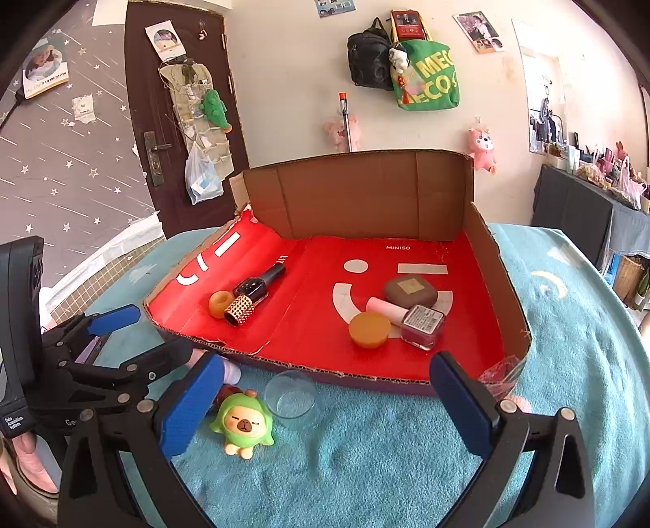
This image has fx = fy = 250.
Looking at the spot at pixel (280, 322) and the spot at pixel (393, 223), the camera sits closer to the spot at pixel (280, 322).
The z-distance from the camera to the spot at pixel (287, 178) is 36.5 centimetres.
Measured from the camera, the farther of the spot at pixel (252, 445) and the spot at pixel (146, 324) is the spot at pixel (146, 324).
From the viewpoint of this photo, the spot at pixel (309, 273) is 32.8 centimetres away.
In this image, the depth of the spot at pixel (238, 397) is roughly 15.5 centimetres.
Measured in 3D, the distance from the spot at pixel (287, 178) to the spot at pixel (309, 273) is 16.1 centimetres.
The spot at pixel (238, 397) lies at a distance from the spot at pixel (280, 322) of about 11.2 centimetres.
